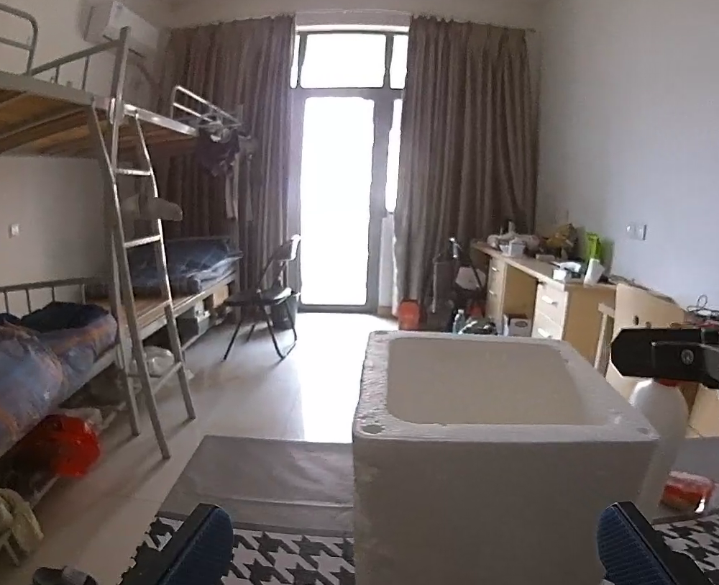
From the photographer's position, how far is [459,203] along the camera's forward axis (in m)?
3.782

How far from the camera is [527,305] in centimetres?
261.8

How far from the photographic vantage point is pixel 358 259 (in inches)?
159.02

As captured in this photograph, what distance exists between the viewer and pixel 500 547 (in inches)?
8.59

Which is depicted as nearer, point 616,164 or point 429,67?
point 616,164

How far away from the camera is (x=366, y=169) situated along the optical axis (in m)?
3.894

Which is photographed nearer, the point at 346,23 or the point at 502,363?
the point at 502,363

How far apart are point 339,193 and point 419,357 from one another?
12.161ft

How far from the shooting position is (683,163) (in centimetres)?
164.4

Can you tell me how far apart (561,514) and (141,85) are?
14.301 ft

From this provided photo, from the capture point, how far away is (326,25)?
3.572 metres

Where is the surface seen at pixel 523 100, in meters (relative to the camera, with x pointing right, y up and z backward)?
(1.405, 1.810, -3.579)

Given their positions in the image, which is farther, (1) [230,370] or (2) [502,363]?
(1) [230,370]

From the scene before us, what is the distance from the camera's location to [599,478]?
20.4 cm

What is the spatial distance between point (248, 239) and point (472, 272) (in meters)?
1.923

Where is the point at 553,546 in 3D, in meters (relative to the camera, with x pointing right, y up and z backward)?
(0.116, -0.151, -0.217)

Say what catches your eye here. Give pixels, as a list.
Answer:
- glass door [342, 199]

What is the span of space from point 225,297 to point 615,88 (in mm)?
3203
